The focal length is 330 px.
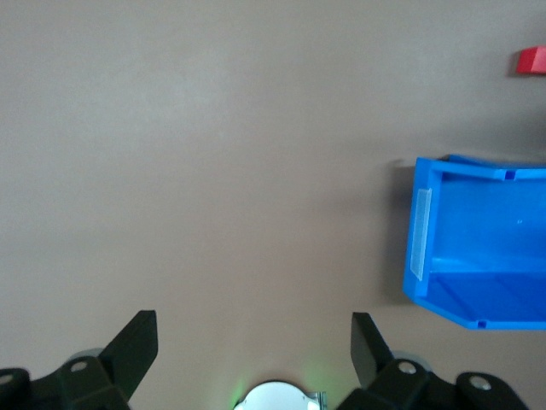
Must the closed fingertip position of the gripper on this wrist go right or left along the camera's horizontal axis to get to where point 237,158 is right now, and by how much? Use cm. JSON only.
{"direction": "left", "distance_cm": 5.3}

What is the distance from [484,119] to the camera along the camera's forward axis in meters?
0.523

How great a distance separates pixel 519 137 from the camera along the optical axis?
52.9 cm

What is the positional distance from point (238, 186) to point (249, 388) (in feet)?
1.400

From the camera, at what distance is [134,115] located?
21.37 inches

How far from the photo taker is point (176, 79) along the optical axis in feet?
1.721

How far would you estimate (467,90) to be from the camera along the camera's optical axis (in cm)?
51.3

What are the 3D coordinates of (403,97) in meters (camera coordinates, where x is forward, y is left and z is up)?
(0.519, -0.201, 0.175)

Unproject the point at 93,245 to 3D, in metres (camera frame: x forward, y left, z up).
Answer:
(0.610, 0.338, -0.069)

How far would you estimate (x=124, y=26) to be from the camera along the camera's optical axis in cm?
50.7

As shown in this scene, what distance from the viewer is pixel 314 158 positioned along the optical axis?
21.67 inches

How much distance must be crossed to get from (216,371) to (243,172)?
41.9cm

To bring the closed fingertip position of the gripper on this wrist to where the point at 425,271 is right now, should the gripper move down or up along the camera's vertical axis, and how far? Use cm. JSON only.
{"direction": "down", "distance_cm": 3.8}

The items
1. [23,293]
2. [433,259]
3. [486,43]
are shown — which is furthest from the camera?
[23,293]

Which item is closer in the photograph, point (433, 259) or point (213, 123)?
point (213, 123)

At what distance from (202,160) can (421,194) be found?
1.173 feet

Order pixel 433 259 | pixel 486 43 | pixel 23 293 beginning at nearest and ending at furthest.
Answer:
pixel 486 43 → pixel 433 259 → pixel 23 293

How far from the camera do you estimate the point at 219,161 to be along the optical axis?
55.8 centimetres

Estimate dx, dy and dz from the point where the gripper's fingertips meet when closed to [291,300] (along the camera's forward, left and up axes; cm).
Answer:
(46.0, -4.0, -11.1)

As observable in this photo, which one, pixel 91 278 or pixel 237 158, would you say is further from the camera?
pixel 91 278

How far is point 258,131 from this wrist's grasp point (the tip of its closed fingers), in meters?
0.422

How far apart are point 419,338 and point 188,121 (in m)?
0.583

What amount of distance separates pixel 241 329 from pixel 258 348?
54mm

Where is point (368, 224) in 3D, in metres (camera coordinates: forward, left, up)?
(0.577, -0.162, -0.027)

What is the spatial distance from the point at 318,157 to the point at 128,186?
1.093 feet

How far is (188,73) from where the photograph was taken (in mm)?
521

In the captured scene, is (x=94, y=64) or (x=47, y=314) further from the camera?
(x=47, y=314)
